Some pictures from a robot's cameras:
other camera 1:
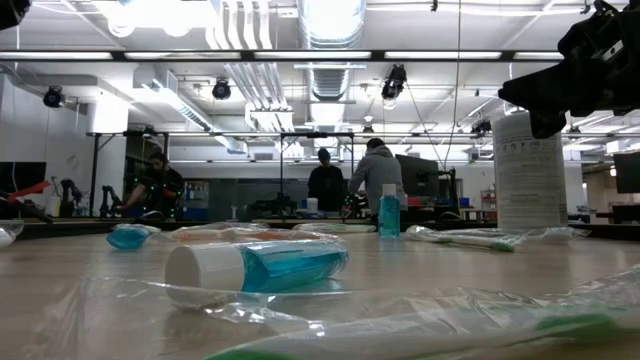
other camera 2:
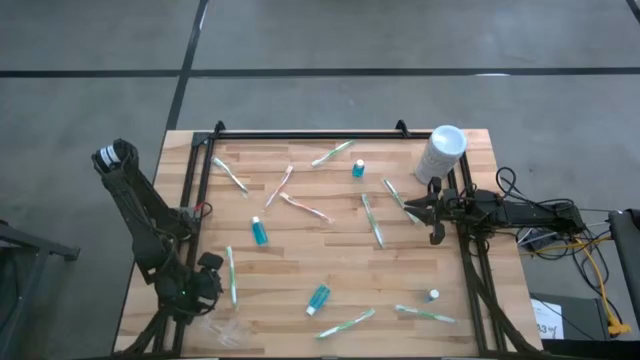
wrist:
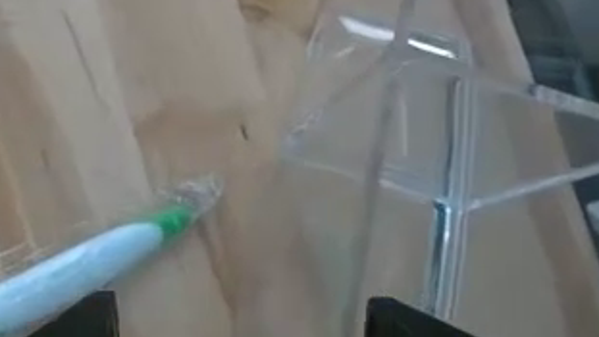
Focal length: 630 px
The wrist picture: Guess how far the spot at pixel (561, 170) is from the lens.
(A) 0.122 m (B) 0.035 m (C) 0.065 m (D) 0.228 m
(D) 0.228 m
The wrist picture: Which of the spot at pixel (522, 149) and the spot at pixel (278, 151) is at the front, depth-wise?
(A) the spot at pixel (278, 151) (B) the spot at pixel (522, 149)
(A) the spot at pixel (278, 151)
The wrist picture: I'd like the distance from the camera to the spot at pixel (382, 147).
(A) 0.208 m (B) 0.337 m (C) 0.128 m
(A) 0.208 m
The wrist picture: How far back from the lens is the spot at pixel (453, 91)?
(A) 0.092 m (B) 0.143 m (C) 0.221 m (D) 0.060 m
(C) 0.221 m
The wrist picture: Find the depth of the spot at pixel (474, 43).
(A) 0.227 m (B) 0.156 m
(A) 0.227 m
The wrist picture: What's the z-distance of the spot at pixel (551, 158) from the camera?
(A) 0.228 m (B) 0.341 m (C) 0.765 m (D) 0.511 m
(A) 0.228 m
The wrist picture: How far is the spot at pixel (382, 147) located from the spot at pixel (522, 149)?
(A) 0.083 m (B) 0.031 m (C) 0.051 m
(C) 0.051 m
